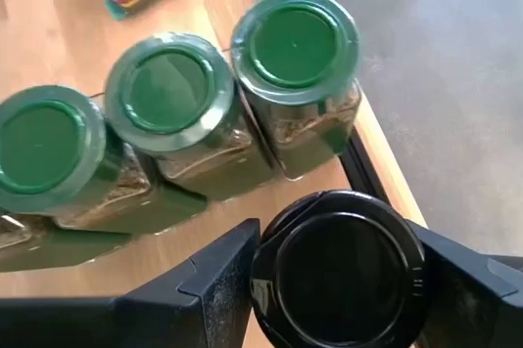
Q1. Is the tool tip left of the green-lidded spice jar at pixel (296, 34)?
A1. No

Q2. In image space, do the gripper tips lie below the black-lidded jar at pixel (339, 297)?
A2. No

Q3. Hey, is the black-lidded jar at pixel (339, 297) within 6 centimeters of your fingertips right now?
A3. Yes

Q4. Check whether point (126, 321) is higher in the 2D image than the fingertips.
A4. No

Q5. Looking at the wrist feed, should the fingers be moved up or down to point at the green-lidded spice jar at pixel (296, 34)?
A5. Up

